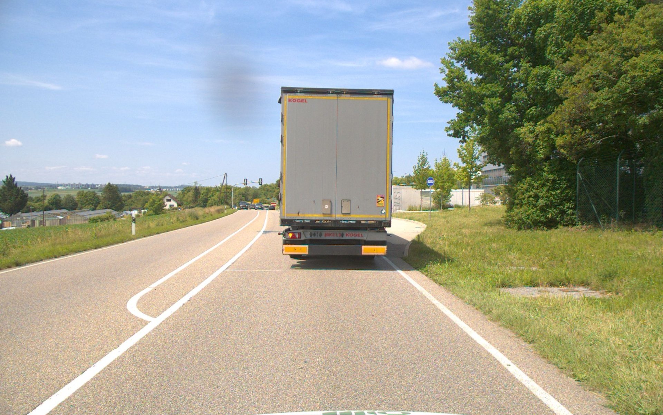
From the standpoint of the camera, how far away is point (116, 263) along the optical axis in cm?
1401

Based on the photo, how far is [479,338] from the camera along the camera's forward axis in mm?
6345

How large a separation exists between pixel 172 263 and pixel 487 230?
13898mm

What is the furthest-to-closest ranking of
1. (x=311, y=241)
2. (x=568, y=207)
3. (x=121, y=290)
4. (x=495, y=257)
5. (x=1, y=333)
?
(x=568, y=207)
(x=495, y=257)
(x=311, y=241)
(x=121, y=290)
(x=1, y=333)

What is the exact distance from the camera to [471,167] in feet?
133

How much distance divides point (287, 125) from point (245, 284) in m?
3.54

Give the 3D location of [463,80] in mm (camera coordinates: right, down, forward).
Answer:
(5696, -5304, 25076)

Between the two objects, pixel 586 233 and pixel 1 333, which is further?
pixel 586 233

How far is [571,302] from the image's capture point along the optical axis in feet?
27.4

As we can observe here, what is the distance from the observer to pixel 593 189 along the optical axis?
21658mm

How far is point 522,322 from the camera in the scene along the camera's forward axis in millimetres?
7004

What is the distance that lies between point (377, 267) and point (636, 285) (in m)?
5.38

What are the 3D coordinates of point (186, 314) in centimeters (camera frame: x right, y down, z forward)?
(-202, 141, 748)

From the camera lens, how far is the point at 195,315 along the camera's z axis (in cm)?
735

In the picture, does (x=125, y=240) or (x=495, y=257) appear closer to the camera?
(x=495, y=257)

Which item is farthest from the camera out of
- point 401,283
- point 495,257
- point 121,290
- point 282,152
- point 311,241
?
point 495,257

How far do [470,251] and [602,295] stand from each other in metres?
7.42

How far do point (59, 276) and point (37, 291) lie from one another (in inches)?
96.3

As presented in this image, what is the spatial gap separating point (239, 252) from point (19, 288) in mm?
6879

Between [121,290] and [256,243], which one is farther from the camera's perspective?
[256,243]

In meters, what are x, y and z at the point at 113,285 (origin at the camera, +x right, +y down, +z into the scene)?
(-4.11, 1.42, 10.25)

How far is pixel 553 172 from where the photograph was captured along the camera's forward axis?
21.4 meters

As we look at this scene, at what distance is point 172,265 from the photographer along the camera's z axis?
13.3m
